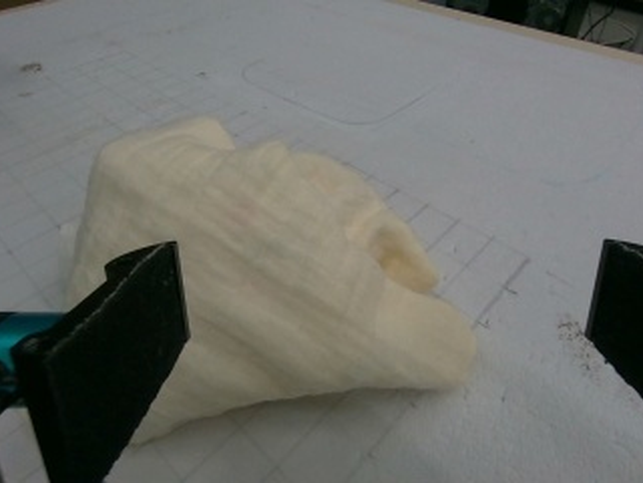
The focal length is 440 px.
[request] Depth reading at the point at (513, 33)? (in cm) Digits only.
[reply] 40.1
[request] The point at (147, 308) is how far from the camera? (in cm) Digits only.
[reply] 7.8
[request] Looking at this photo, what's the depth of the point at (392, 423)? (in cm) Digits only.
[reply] 15.2
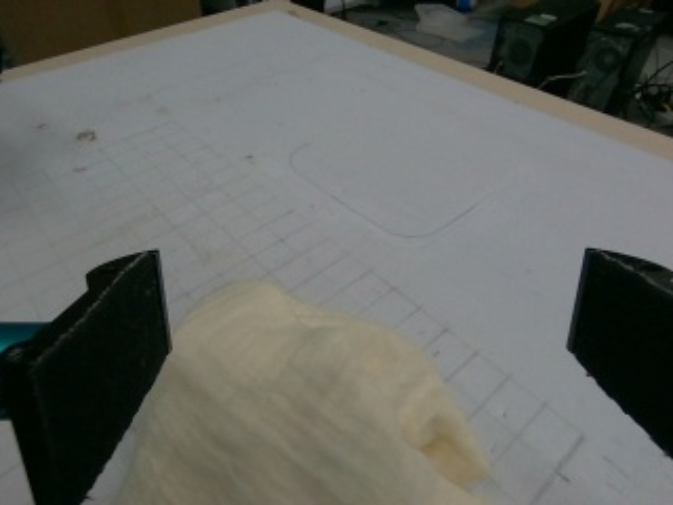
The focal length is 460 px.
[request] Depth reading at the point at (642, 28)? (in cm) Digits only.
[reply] 149.7
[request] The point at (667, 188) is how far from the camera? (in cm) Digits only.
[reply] 34.0
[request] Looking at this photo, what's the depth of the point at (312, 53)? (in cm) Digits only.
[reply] 53.2
